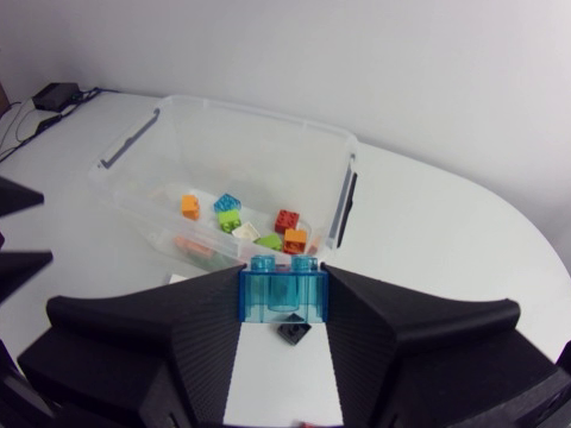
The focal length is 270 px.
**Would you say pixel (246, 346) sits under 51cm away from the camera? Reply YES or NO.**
YES

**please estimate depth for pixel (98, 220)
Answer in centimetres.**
Depth: 41.3cm.

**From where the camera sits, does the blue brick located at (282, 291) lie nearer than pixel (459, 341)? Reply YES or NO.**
NO

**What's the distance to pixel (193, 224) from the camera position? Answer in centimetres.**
About 21.9cm from the camera.

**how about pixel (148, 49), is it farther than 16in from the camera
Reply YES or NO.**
YES

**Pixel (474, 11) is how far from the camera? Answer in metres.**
Approximately 0.278m.

